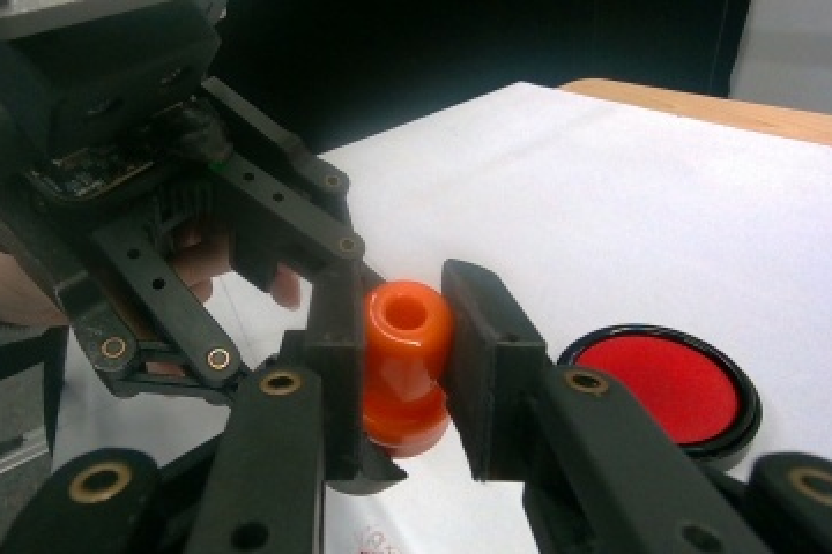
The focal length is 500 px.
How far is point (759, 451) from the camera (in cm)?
17.5
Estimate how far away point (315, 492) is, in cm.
5.0
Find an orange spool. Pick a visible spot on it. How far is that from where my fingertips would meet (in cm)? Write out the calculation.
Where the fingertips would meet: at (396, 314), depth ≈ 11.2 cm
Orange spool: at (407, 312), depth ≈ 9.5 cm
Forward = object depth − fingertip depth = 9.5 − 11.2 = -1.7 cm
Right of the fingertips ≈ 0.1 cm
Down from the fingertips ≈ -0.2 cm
Distance = √(forward² + right² + down²) = √((-1.7)² + 0.1² + (-0.2)²) = 1.7 cm
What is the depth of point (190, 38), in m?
0.10
